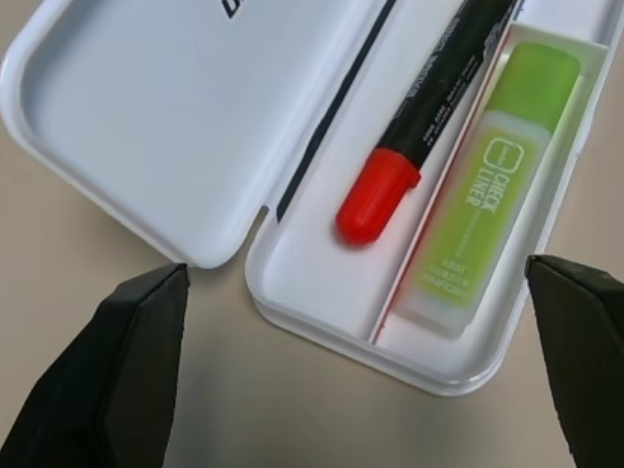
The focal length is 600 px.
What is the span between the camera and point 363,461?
0.571 feet

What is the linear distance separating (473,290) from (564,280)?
8.1cm

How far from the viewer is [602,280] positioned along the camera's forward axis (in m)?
0.101

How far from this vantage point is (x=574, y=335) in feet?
0.332

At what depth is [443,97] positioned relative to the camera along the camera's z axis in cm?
21.2

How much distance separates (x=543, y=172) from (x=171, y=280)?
145mm

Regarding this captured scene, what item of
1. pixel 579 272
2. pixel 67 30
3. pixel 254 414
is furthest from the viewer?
pixel 254 414

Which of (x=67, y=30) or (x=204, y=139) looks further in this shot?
(x=204, y=139)

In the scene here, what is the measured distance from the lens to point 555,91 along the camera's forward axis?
21.3 cm

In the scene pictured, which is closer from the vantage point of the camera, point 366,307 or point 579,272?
point 579,272

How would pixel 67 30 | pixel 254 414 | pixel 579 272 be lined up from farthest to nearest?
pixel 254 414 → pixel 67 30 → pixel 579 272

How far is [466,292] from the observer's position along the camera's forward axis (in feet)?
0.609

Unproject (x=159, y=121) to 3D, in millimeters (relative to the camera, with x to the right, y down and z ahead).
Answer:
(-43, -32, 170)

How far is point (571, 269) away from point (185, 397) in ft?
0.412

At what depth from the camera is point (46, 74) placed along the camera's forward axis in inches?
5.59

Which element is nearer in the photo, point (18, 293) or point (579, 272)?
point (579, 272)

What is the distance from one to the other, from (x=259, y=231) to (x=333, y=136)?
0.048 m

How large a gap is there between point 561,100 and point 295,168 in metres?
0.097

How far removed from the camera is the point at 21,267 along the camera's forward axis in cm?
21.0

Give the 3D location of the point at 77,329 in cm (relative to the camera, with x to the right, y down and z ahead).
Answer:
(-7.9, 3.2, 20.0)

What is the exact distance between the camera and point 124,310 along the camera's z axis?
0.096 m

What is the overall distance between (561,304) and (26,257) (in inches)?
7.13

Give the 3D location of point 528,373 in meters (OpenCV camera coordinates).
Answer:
(0.067, 0.043, 0.181)
